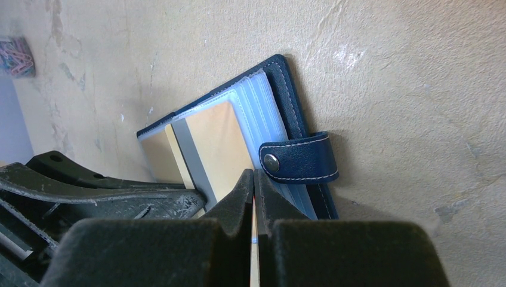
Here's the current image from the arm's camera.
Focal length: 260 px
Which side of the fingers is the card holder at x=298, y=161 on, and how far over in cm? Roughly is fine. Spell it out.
Right: two centimetres

